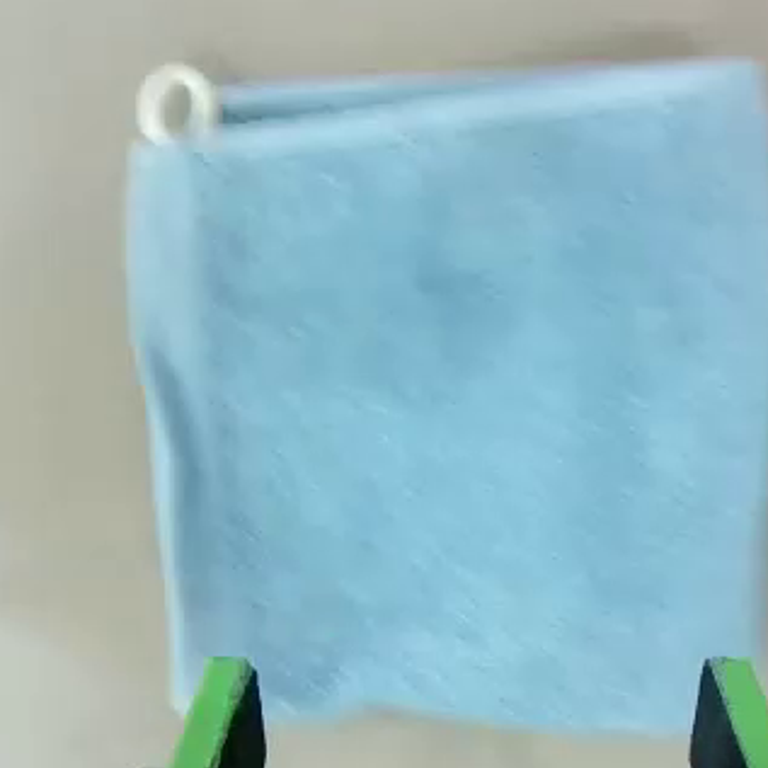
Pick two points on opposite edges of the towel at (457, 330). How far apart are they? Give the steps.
Real size ≈ 18.6 cm
Edge pixels: (457, 76), (457, 715)
Size in the image = 715 - 76 = 639 px
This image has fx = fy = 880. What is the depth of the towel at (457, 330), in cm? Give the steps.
Depth = focal length · real size / size in the image = 880 · 18.6 / 639 = 25.6 cm
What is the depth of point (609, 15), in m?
0.21
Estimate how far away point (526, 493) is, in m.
0.24
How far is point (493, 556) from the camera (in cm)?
25.1
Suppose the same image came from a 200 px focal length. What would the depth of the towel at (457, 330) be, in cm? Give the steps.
Depth = focal length · real size / size in the image = 200 · 18.6 / 639 = 5.8 cm
